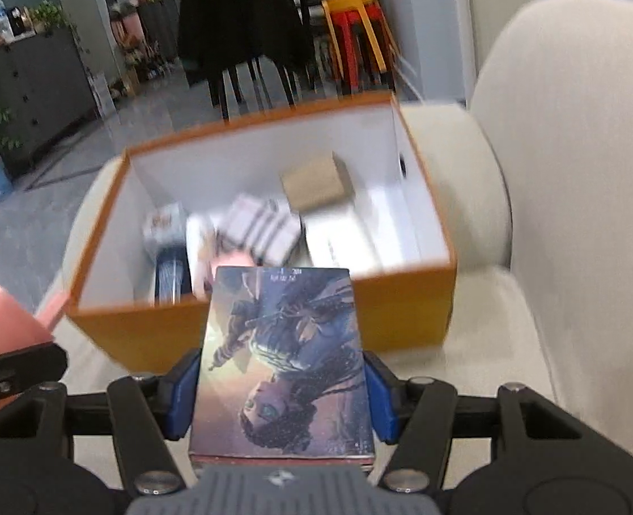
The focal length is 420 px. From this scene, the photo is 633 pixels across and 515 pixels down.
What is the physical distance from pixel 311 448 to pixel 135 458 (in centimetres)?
5.6

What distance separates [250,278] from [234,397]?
0.156ft

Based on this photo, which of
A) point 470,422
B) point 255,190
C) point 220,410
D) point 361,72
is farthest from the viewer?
point 361,72

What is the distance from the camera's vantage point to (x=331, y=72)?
100.43 inches

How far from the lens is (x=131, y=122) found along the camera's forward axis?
279.3cm

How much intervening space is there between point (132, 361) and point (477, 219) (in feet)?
1.23

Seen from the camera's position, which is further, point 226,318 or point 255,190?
point 255,190

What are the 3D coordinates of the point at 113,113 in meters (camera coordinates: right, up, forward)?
(-1.732, 1.255, 3.216)

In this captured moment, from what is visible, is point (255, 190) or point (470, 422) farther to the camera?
point (255, 190)

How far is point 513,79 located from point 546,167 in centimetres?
14.4

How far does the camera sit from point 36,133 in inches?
95.69

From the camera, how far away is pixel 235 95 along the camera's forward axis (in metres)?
2.53

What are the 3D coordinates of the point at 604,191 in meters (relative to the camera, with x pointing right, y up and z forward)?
(0.220, 0.049, 0.266)

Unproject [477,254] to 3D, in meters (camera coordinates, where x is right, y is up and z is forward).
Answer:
(0.174, 0.003, 0.435)

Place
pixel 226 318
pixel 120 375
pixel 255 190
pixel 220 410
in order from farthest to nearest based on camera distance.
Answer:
pixel 255 190 → pixel 120 375 → pixel 226 318 → pixel 220 410

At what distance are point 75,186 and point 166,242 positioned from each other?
6.356ft

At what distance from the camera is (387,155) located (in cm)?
43.3

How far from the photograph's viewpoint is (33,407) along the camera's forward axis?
0.07 m

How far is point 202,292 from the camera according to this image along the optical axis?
0.38m

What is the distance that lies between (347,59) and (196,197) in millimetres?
1907

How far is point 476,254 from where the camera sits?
43.5 cm

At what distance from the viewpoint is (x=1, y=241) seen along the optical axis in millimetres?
1637

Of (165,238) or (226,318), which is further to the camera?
(165,238)
